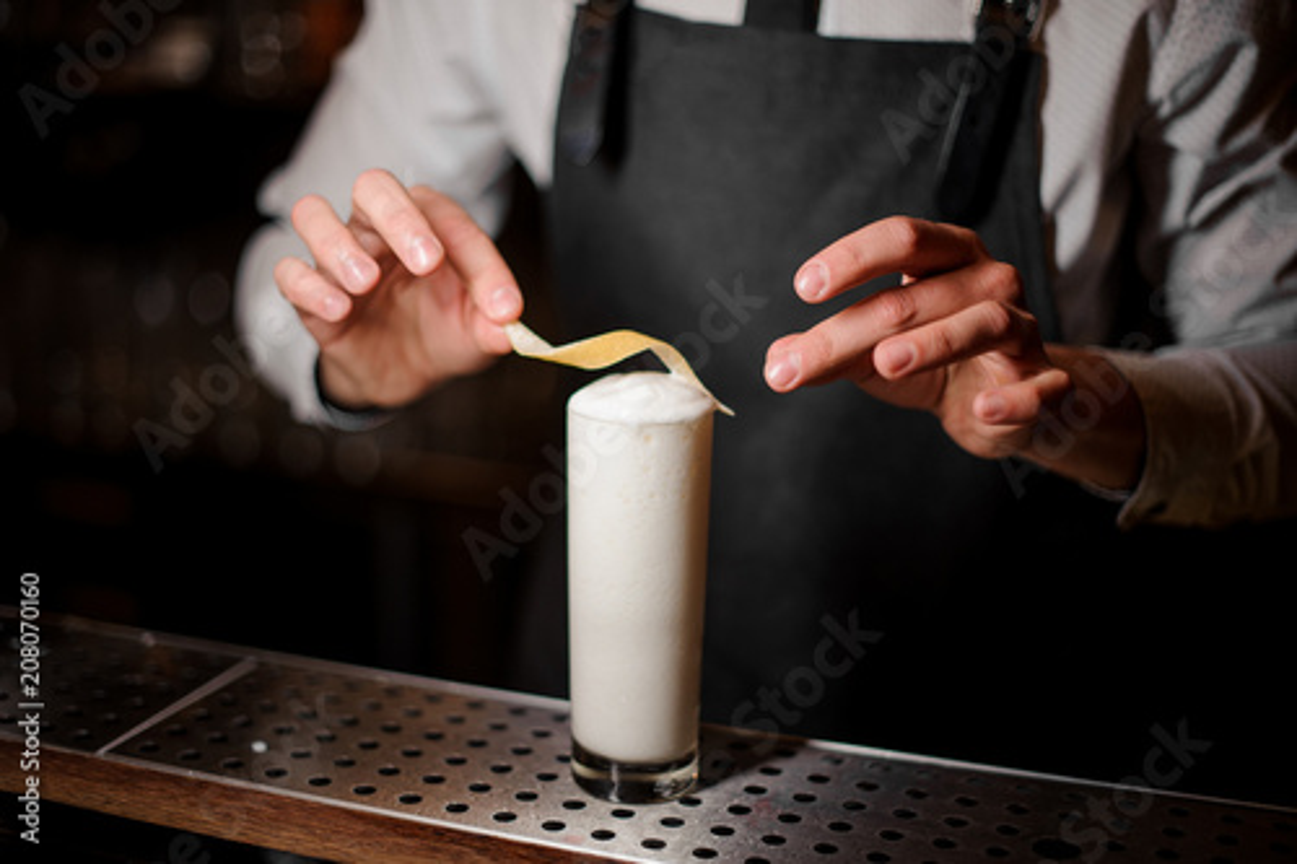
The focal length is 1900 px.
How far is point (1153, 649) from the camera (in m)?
1.042
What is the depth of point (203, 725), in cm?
77.1
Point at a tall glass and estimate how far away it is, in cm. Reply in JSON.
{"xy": [636, 579], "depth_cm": 71.1}
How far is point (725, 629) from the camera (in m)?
1.014
